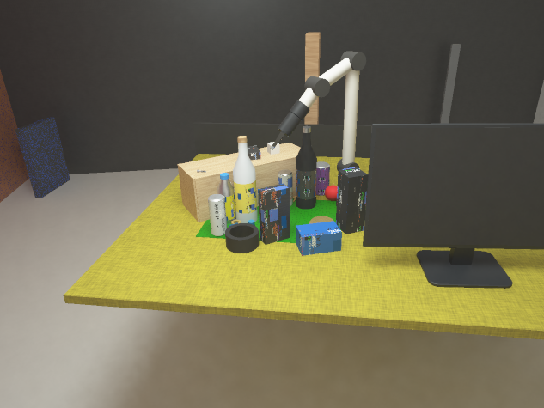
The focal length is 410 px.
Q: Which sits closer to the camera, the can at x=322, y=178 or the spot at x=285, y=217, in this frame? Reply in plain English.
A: The spot at x=285, y=217 is closer to the camera.
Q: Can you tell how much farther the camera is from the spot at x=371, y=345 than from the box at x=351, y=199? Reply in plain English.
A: 0.78 metres more distance.
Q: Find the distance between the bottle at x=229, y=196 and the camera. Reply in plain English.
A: The camera is 1.38 metres from the bottle at x=229, y=196.
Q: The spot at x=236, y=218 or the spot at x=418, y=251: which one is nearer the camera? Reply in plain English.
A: The closer one is the spot at x=418, y=251.
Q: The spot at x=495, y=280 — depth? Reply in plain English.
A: 1.08 metres.
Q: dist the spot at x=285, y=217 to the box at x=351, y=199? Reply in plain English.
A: About 0.22 metres apart.
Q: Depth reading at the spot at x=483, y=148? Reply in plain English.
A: Close to 0.98 metres.
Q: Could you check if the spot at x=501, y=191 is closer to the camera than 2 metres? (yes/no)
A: yes
